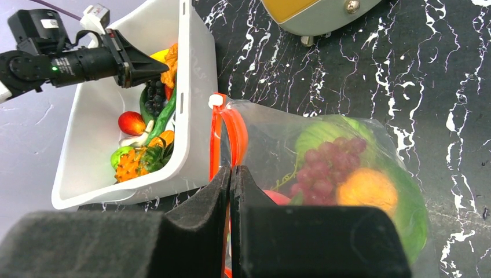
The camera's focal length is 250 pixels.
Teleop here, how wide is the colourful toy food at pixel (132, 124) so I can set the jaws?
59 millimeters
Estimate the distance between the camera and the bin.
572 millimeters
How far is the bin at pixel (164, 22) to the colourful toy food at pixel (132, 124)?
245 millimeters
